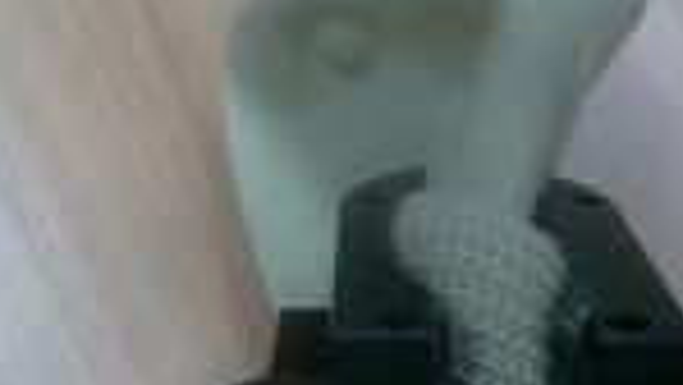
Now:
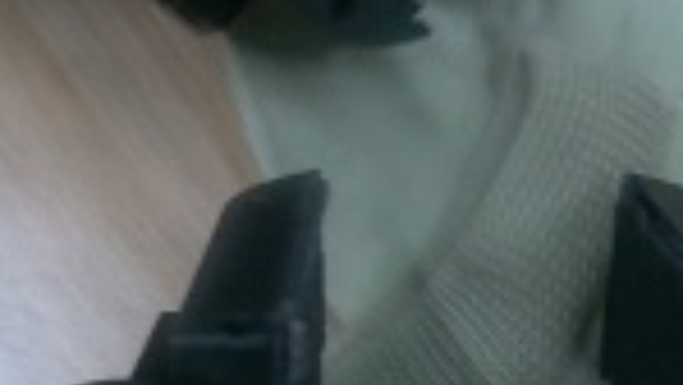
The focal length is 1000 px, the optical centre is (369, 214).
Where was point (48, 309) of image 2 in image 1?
out of view
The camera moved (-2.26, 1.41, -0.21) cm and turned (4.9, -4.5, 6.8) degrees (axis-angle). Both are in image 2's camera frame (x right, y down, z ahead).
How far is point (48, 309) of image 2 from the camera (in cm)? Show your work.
Same point in image 1: out of view, so can't triangulate
Estimated depth: about 12.8 cm
